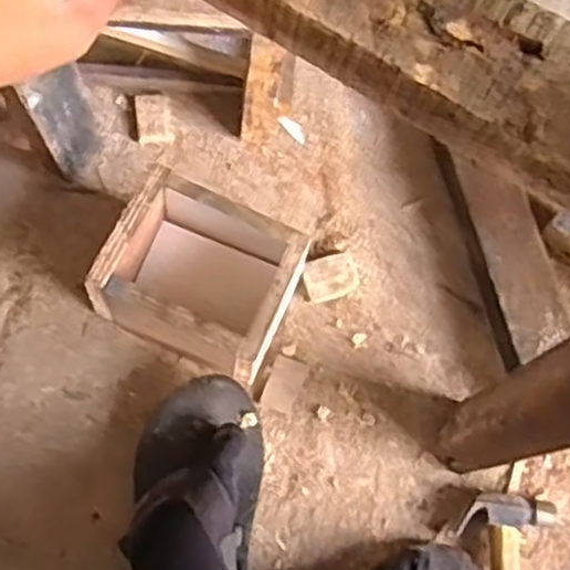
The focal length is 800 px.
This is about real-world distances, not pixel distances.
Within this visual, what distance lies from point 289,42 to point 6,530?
56.2 centimetres

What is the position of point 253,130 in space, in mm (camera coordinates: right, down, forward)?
(-32, -155, 799)

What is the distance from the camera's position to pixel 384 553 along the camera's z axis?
2.372 feet

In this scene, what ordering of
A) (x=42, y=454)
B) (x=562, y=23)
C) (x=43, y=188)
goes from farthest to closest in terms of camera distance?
(x=43, y=188) → (x=42, y=454) → (x=562, y=23)

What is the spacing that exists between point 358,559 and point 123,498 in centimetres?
21.2

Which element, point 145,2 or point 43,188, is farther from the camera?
point 43,188

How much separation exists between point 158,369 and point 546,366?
0.369 metres

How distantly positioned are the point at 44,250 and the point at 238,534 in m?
0.328

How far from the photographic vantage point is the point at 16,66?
0.304 metres

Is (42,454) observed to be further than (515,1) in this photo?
Yes

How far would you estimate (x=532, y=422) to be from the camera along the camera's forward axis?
510 mm

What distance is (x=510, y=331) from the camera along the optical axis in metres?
0.758

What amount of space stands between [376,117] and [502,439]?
402mm

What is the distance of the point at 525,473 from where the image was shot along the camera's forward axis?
75.8 cm

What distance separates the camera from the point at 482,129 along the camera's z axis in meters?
0.282

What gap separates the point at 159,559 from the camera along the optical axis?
2.041 ft

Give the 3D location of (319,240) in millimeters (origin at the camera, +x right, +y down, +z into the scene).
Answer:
(35, -46, 809)

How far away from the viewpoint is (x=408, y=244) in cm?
81.9

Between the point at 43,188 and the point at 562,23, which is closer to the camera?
the point at 562,23

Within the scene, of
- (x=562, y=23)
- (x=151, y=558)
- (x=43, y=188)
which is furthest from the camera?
(x=43, y=188)

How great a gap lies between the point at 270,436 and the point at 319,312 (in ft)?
0.417

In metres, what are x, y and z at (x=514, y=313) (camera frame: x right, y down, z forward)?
(0.217, 0.026, 0.771)

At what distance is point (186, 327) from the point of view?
2.196ft
